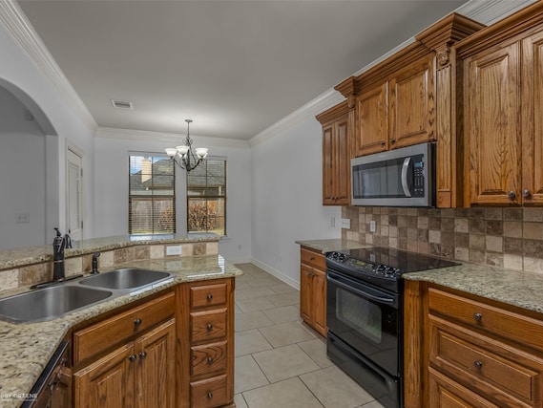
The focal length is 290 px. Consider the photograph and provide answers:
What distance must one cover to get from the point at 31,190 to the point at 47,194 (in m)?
0.16

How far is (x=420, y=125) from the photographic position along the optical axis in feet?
6.99

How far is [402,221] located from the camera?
9.05ft

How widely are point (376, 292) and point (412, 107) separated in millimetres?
1393

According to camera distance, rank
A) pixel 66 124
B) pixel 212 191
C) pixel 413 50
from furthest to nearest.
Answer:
pixel 212 191 > pixel 66 124 > pixel 413 50

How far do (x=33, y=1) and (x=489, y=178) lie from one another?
325 cm

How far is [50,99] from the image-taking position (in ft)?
10.1

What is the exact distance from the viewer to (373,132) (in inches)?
101

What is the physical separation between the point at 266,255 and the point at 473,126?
445cm

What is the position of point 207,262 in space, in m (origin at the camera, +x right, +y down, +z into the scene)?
(-0.49, 0.44, 2.24)

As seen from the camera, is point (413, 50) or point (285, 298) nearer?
point (413, 50)

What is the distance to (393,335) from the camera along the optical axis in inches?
76.8

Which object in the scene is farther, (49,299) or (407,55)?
(407,55)

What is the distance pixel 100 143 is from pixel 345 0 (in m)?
5.06

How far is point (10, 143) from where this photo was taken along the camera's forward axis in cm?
325

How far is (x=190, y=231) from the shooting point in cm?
621

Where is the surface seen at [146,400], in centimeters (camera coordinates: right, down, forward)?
(-66, 104, 156)

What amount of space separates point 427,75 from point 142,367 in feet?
8.41

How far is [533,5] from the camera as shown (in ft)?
4.96

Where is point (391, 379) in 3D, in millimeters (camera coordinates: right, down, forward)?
(810, 1182, 1970)

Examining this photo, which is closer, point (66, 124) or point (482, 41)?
point (482, 41)

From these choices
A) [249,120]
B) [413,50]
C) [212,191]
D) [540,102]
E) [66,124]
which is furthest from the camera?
[212,191]

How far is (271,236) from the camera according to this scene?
559 cm
